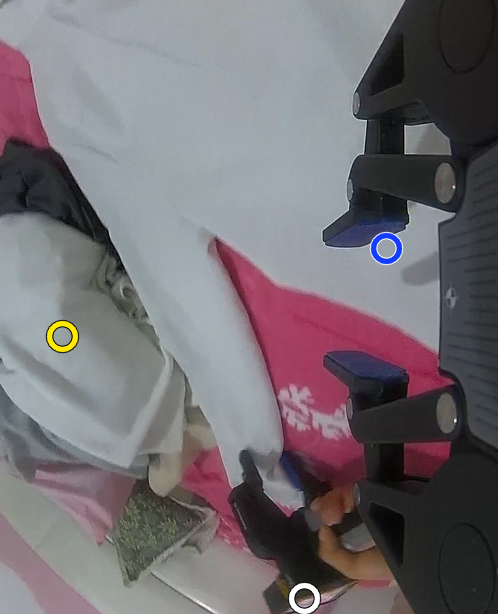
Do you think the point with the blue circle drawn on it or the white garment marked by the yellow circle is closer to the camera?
The point with the blue circle drawn on it is the nearer one.

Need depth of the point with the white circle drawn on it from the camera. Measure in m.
Somewhere near 0.275 meters.

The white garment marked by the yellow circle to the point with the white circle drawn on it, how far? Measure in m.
Straight line: 0.327 meters.

